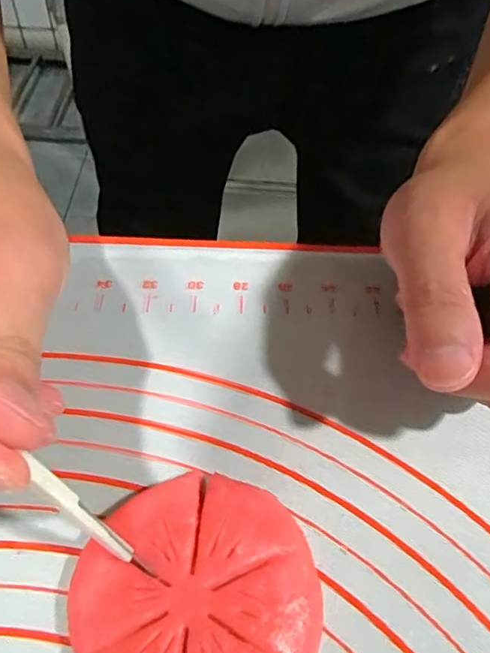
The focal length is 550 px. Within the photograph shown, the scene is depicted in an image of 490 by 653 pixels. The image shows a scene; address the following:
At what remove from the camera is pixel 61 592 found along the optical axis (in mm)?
162

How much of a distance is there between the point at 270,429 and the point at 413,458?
0.052 m

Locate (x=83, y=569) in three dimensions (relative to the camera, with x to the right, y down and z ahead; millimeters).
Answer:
(-47, 71, 158)

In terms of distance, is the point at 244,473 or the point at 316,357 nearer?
the point at 244,473

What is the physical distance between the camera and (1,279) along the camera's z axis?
14.2 cm

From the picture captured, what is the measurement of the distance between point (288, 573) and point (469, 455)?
0.080 m

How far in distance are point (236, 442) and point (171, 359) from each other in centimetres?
4.4

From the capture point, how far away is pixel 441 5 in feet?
1.472

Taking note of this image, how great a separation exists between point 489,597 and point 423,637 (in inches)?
0.98

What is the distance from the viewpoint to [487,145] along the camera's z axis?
0.219m

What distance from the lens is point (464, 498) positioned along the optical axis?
183mm

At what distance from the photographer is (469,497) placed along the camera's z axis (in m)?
0.184

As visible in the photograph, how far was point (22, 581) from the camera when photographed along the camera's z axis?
165 mm

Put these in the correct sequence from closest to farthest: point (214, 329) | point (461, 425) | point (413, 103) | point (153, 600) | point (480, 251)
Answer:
point (153, 600), point (480, 251), point (461, 425), point (214, 329), point (413, 103)

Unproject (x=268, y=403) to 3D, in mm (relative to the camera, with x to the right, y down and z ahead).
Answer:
(9, 29, 207)

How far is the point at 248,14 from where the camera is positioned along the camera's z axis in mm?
438

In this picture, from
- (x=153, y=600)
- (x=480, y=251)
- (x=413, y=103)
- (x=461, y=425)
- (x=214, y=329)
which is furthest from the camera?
(x=413, y=103)

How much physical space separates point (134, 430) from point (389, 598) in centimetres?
10.2

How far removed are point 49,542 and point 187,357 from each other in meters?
0.083

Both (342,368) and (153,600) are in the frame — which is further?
(342,368)

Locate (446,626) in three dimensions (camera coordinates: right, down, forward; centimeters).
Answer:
(6.1, 9.0, 15.9)

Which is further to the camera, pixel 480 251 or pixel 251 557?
pixel 480 251

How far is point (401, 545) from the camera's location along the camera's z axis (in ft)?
0.572
